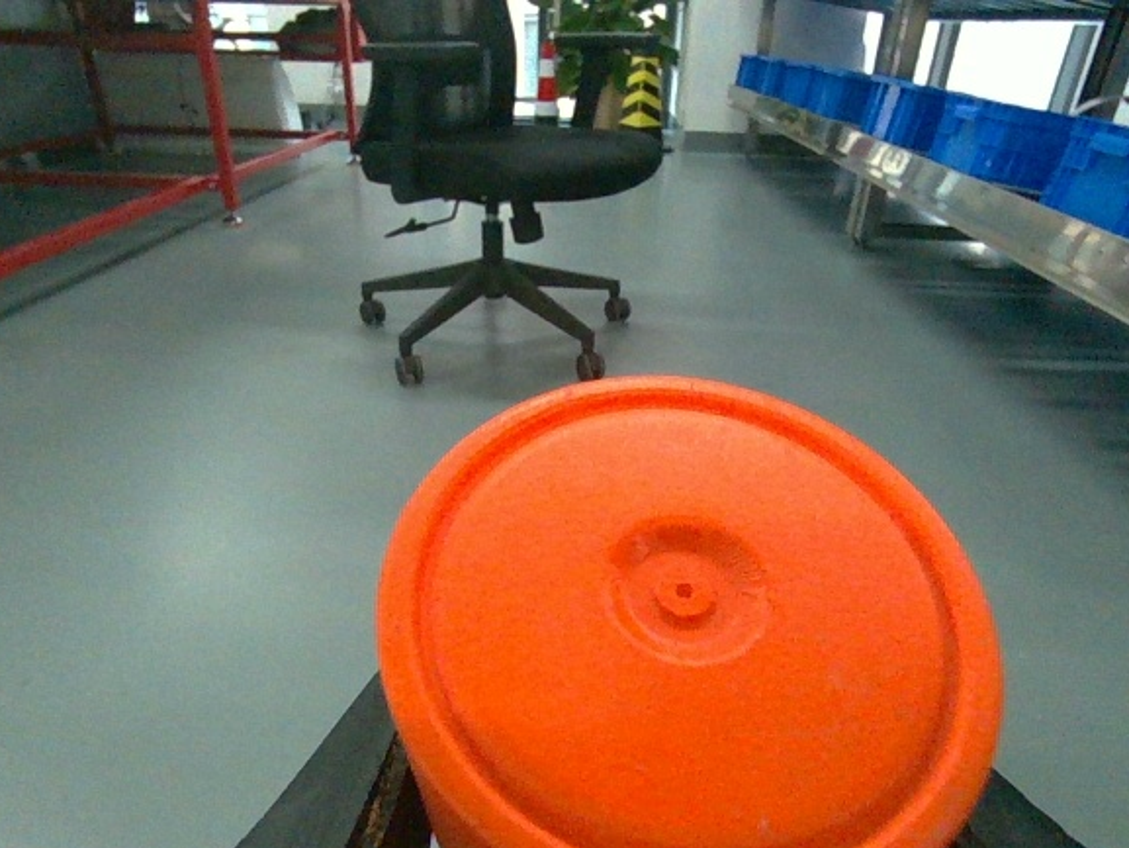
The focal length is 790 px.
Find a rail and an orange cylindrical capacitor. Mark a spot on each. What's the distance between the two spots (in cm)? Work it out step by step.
Rail: at (985, 200), depth: about 155.6 cm
Orange cylindrical capacitor: at (687, 647), depth: about 6.3 cm
Difference in the image plane: about 103.1 cm
Depth difference = 155.6 - 6.3 = 149.3 cm
Distance = sqrt(difference in the image plane^2 + depth difference^2) = sqrt(103.1^2 + 149.3^2) = 181.4 cm
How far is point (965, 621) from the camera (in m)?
0.063
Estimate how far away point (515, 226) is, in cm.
166.4
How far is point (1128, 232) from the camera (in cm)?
125.4
